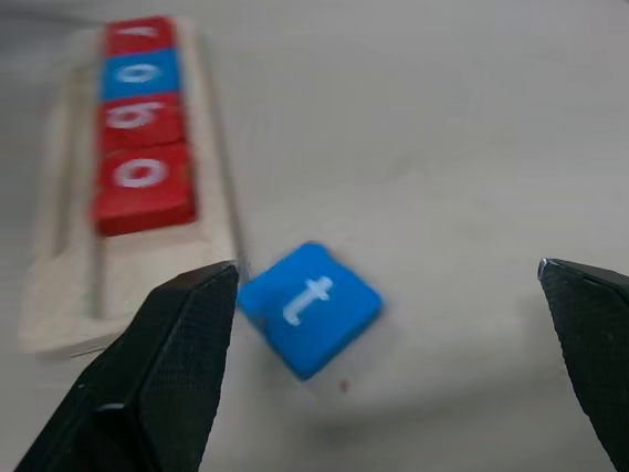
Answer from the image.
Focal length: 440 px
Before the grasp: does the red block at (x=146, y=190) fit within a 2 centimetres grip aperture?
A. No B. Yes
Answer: A. No
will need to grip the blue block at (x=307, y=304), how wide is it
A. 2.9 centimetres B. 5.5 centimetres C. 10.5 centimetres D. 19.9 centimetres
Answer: A. 2.9 centimetres
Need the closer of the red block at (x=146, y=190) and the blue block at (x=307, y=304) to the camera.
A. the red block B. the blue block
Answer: B. the blue block
